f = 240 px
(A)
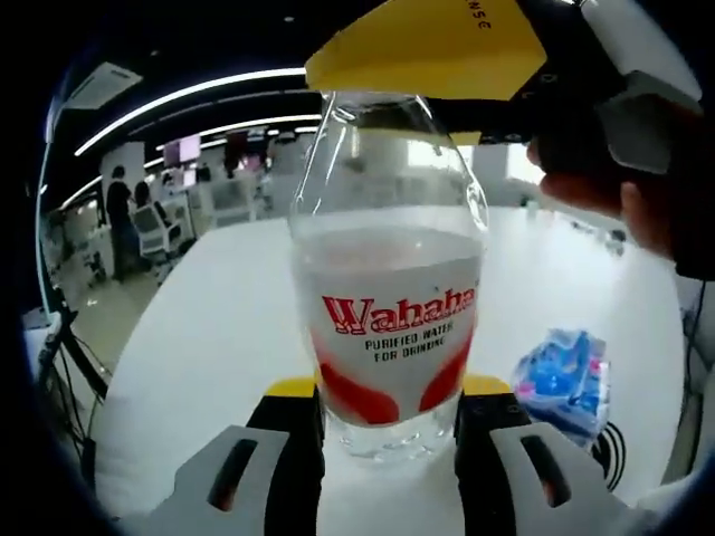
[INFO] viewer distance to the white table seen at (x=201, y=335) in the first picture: 28.0 cm
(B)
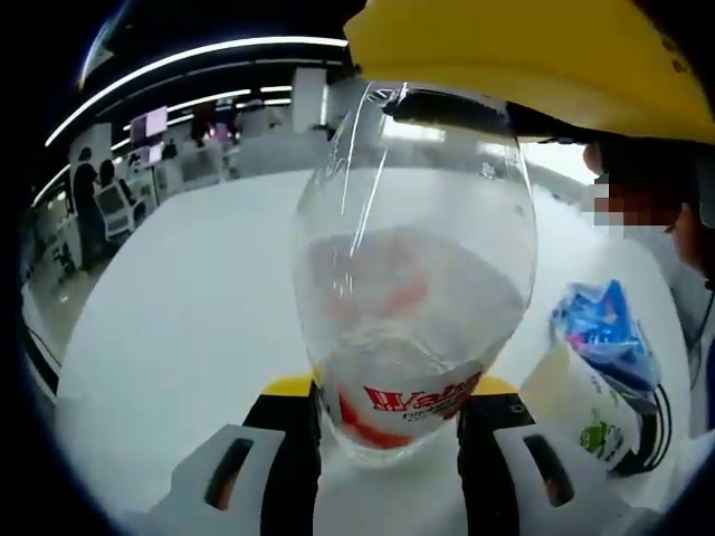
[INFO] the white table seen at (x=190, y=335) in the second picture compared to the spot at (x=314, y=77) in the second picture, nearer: the white table seen at (x=190, y=335) in the second picture
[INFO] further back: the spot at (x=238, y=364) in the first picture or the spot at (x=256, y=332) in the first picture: the spot at (x=256, y=332) in the first picture
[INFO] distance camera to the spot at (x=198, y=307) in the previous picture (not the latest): 34.1 cm
